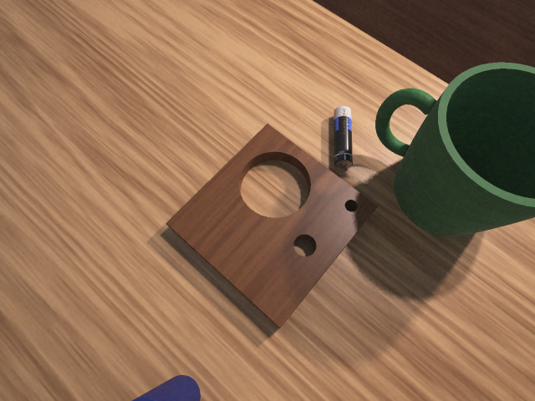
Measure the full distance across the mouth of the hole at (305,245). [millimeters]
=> 16 mm
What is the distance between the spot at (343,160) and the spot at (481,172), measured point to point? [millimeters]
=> 111 mm
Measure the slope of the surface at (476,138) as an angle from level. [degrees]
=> 83 deg
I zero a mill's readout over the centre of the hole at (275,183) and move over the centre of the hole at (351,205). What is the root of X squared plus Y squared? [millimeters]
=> 59 mm
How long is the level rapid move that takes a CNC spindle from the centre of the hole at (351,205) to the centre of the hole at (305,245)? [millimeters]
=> 46 mm
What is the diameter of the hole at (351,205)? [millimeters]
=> 9 mm
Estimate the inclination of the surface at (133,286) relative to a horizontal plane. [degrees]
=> 0 deg
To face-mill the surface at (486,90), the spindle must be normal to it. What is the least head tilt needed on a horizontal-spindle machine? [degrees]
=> 3 deg
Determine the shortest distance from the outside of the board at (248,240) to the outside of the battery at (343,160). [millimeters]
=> 11 mm
